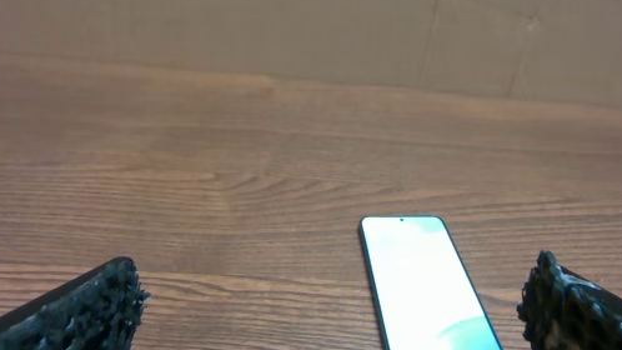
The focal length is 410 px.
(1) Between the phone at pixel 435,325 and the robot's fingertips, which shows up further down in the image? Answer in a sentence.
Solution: In the image, the phone at pixel 435,325 appears further down.
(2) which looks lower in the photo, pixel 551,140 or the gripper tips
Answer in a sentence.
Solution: In the photo, the gripper tips appear lower than pixel 551,140.
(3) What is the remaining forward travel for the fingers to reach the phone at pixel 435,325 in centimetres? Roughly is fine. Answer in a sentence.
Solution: The forward offset of the phone at pixel 435,325 from the gripper's fingertips along the gripper's axis is 12 centimetres.
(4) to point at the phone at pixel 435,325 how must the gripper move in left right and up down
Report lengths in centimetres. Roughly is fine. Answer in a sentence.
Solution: Depth aside, aligning with the phone at pixel 435,325 needs a move of 6 centimetres right and 16 centimetres down.
